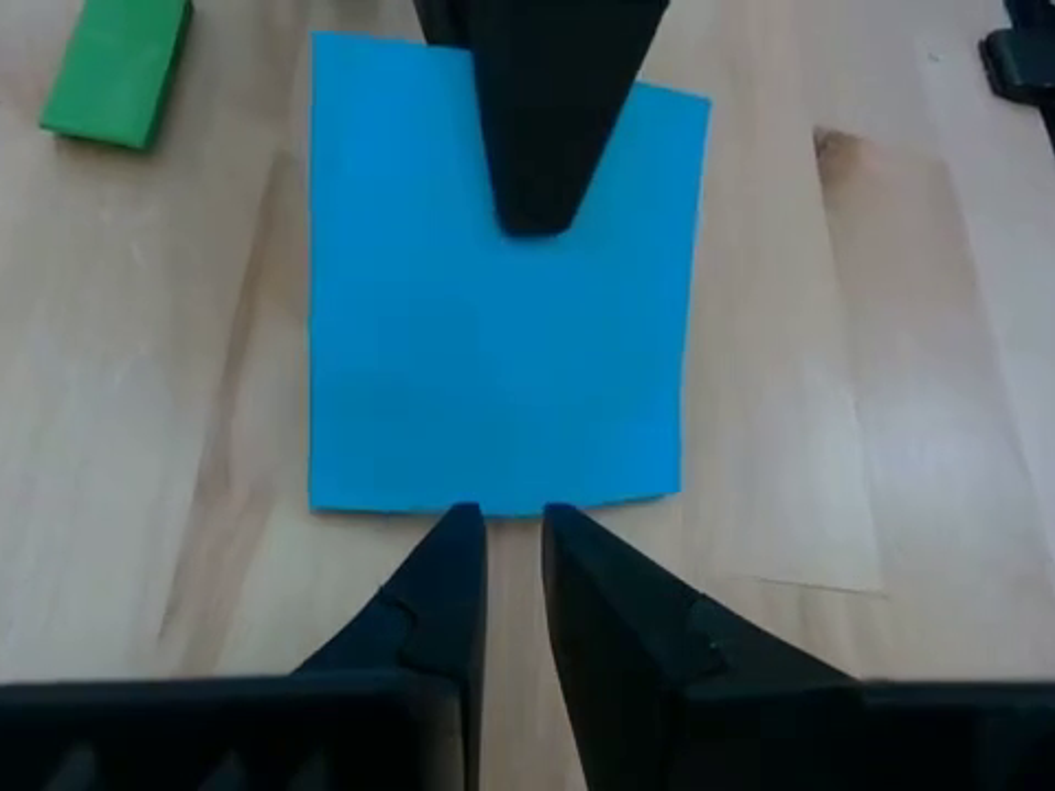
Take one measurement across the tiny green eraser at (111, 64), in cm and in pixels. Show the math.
Real size ≈ 2.1 cm
Edges: (65, 51), (171, 82)
Size in the image = sqrt((171 - 65)^2 + (82 - 51)^2) = 110 px
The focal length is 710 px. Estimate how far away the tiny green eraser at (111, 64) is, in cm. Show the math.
Distance from the camera = focal length * real size / size in the image = 710 * 2.1 / 110 = 13.6 cm
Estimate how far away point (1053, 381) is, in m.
0.177
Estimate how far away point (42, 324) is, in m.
0.126
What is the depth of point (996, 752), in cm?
3.6
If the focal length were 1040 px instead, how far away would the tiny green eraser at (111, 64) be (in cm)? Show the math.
Distance from the camera = focal length * real size / size in the image = 1040 * 2.1 / 110 = 19.9 cm
